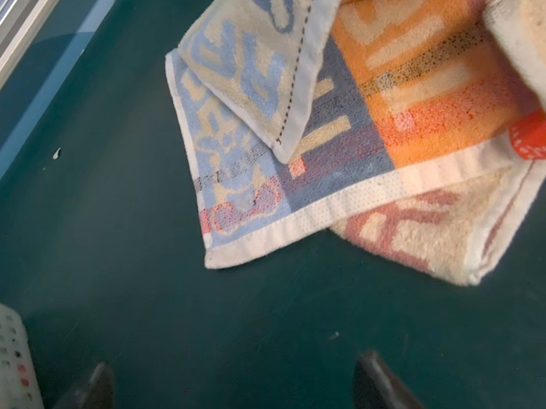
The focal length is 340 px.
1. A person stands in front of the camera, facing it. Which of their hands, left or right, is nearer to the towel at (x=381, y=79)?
left
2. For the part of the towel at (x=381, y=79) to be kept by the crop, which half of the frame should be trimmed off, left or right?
left
